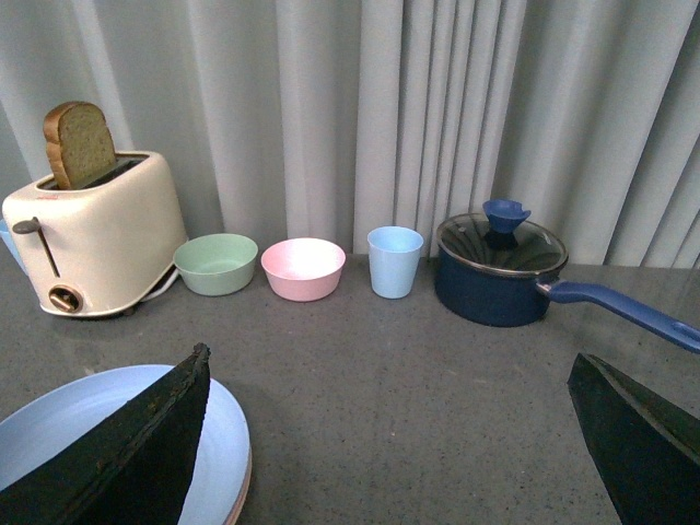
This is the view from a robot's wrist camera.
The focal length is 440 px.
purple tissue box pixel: Can't see any purple tissue box.
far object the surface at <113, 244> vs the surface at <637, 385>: The surface at <113, 244>.
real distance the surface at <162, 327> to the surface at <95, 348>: 0.075 meters.
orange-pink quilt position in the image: No orange-pink quilt in view.
